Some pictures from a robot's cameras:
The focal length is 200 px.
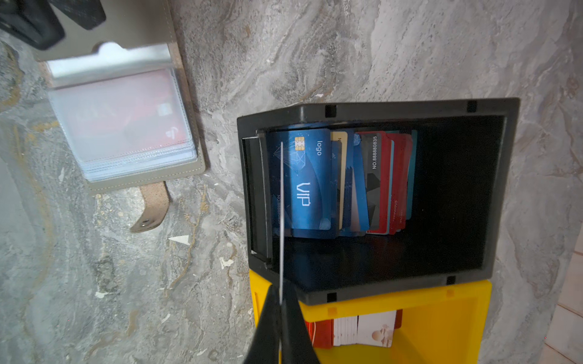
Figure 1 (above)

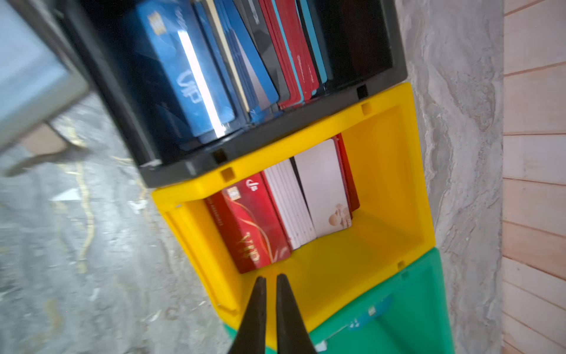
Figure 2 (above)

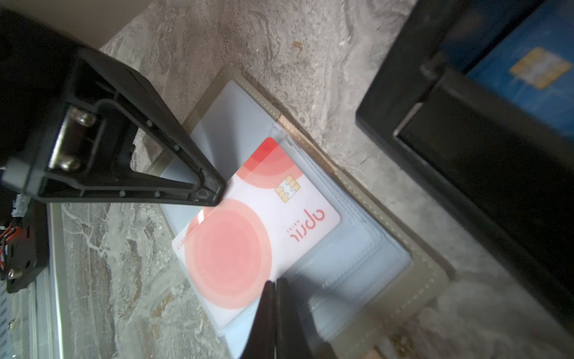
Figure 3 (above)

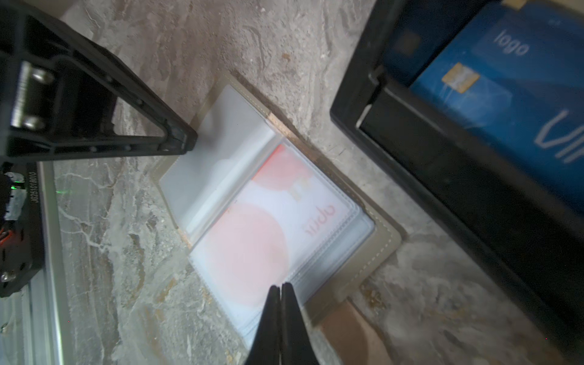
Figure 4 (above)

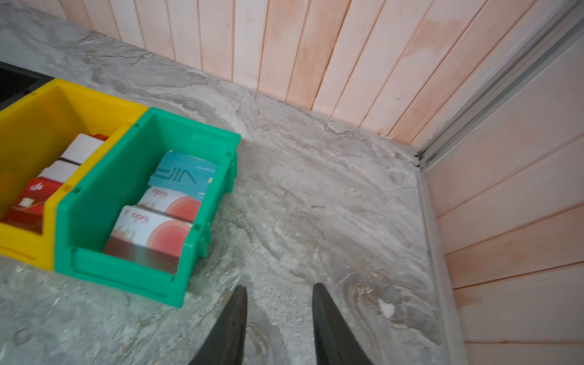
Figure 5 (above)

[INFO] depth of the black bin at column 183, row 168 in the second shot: 10.2 centimeters.
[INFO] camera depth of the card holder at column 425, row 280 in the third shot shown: 7.7 centimeters.
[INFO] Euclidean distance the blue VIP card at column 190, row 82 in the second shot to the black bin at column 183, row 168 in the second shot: 7.7 centimeters.
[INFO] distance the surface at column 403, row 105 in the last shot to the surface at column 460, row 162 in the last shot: 14.8 centimeters.
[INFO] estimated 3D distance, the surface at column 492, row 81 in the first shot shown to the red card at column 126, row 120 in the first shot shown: 34.6 centimeters.
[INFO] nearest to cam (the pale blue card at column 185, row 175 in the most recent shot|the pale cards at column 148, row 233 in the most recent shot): The pale cards.
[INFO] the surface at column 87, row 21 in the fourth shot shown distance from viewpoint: 28.9 centimeters.
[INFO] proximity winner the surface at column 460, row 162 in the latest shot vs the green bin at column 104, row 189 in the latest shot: The green bin at column 104, row 189 in the latest shot.
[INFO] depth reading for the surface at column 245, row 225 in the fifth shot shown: 27.7 centimeters.
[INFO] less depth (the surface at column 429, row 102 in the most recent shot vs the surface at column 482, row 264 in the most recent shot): The surface at column 482, row 264 in the most recent shot.
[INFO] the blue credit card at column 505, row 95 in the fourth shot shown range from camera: 8.2 centimeters.
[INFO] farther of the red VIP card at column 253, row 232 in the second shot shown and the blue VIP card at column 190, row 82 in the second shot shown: The red VIP card.
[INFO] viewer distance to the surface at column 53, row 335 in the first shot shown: 20.0 centimeters.
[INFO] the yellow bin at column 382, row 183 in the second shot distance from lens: 16.6 centimeters.
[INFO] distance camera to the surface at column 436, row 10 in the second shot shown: 20.8 centimeters.
